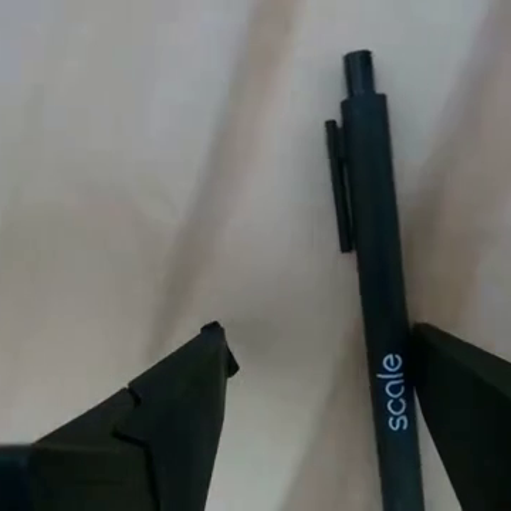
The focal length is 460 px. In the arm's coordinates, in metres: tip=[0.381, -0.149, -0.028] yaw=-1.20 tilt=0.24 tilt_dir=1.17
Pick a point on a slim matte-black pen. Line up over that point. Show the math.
Slim matte-black pen: at (383, 297)
Spot straight below the gripper: (314, 339)
Error right in the picture ~ 0.015 m
Error up in the picture ~ 0.013 m
Picture right, in the arm's axes = (cos(yaw), sin(yaw)) = (cos(-1.20), sin(-1.20)) = (0.362, -0.932)
Picture up, in the arm's axes = (-sin(yaw), cos(yaw)) = (0.932, 0.362)
Move = error right * picture right + error up * picture up = 0.015 * (0.362, -0.932) + 0.013 * (0.932, 0.362) = (0.018, -0.009) m
New position = tip + move = (0.381, -0.149) + (0.018, -0.009) = (0.399, -0.158) m
Distance to move = sqrt(0.018**2 + (-0.009)**2) = 0.02012 m
Lined up before moving (within 0.02 m)? 0.02012 >= 0.02, so no
